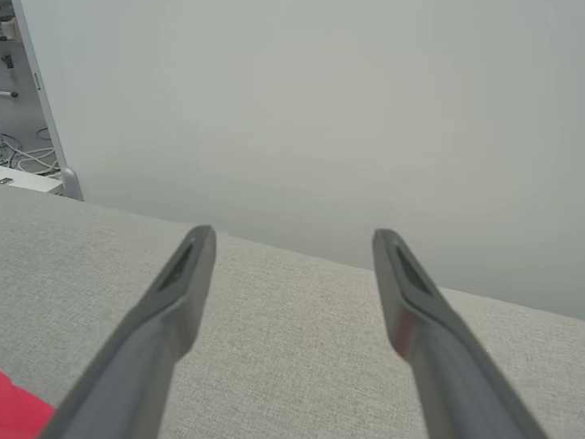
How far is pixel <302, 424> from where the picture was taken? 29.8 centimeters
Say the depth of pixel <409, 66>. 50.2 centimeters
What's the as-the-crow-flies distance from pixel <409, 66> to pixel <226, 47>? 27.2 centimeters
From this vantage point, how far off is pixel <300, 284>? 43.4 centimeters
